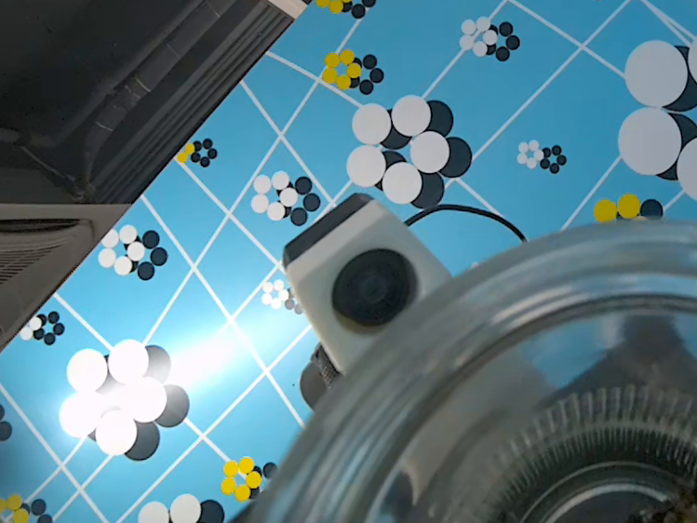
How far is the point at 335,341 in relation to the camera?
18.0 centimetres

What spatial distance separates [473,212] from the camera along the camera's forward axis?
0.779 metres

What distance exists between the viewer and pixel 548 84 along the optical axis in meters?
0.735

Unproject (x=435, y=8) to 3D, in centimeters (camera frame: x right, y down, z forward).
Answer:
(10.6, -30.1, 78.6)

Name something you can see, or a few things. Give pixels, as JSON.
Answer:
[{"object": "jar", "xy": [487, 357]}]

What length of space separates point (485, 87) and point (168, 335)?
488 millimetres

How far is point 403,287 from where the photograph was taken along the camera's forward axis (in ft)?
0.584

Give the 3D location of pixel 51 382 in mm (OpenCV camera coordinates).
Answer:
(-331, 126, 970)

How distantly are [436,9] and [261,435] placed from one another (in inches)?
21.34

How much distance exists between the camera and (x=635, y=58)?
0.690m

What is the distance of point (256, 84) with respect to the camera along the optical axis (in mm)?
873

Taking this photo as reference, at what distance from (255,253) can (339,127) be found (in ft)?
0.591

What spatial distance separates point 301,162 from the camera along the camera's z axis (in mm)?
858

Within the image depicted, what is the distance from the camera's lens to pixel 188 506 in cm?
92.3
